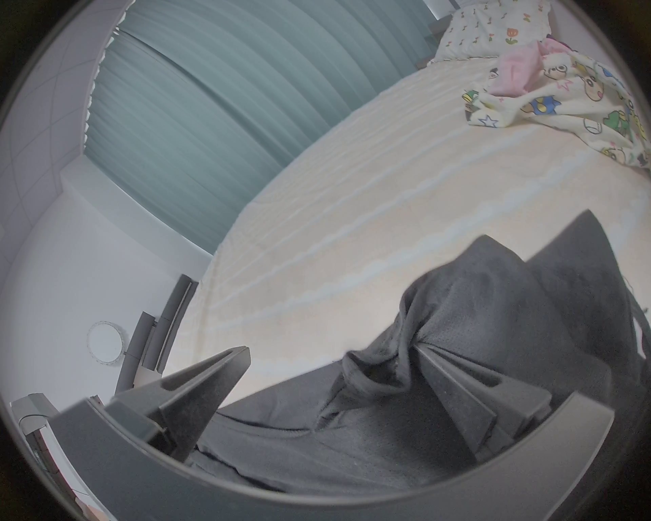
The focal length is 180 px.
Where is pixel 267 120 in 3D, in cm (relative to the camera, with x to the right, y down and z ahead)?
(-42.5, -103.7, 105.2)

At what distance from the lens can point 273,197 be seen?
695 millimetres

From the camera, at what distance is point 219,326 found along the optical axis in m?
0.340

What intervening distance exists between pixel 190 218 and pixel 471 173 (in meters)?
2.391

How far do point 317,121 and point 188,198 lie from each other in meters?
1.528

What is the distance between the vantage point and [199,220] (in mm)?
1753

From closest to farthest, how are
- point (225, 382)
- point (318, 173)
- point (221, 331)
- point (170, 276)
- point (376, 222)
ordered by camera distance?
point (225, 382)
point (376, 222)
point (221, 331)
point (318, 173)
point (170, 276)

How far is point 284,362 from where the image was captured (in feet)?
0.544

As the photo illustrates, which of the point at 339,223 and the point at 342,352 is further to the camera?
the point at 339,223

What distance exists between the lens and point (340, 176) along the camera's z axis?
0.336 metres

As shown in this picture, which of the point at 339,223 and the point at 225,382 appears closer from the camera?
the point at 225,382

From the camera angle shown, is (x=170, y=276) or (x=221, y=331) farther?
(x=170, y=276)

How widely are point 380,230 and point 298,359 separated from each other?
0.156m

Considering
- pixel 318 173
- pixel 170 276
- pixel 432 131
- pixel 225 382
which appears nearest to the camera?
pixel 225 382

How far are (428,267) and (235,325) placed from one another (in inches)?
12.32

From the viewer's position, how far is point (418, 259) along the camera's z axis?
0.133 metres

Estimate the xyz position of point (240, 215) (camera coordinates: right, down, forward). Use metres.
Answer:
(-0.629, -0.338, 1.210)

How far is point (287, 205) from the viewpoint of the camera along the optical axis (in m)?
0.470

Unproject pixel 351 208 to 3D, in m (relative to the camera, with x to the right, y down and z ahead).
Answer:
(0.038, -0.074, 0.241)

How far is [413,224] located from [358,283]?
7.7 cm

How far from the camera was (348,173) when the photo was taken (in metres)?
0.319

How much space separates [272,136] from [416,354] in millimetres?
1530

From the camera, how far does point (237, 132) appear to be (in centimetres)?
110.1
